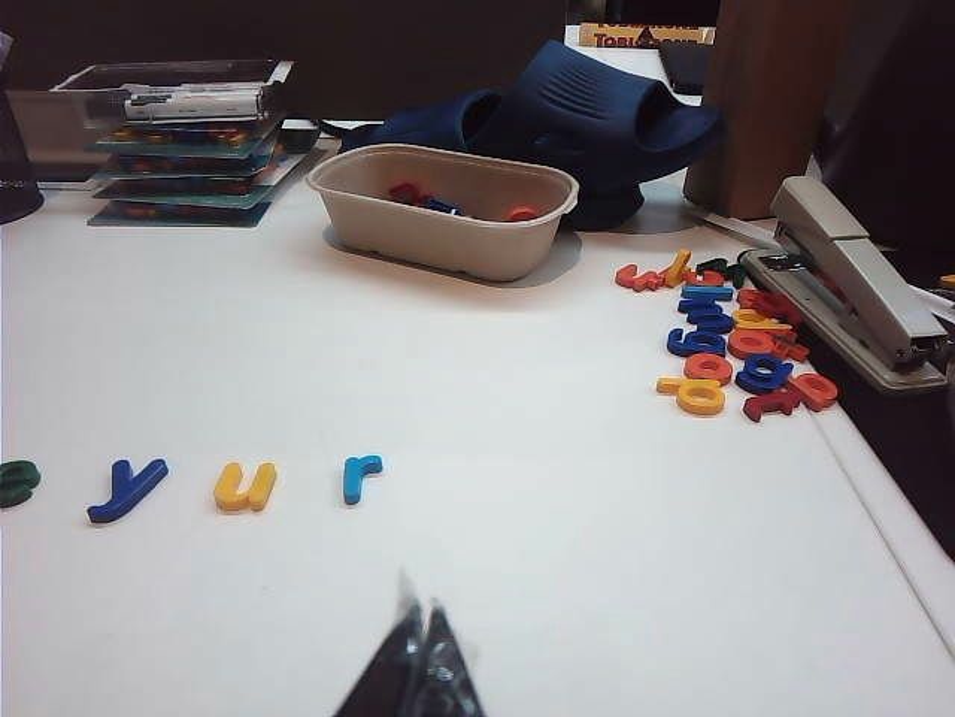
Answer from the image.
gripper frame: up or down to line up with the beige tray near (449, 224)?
down
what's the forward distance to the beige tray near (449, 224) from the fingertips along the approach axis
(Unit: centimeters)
about 34.6 centimeters
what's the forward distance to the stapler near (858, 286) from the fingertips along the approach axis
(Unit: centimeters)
about 28.1 centimeters
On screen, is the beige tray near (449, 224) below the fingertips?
no
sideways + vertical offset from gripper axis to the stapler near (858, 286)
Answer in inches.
right: 8.2 inches, down: 3.2 inches
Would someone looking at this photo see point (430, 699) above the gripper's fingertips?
no
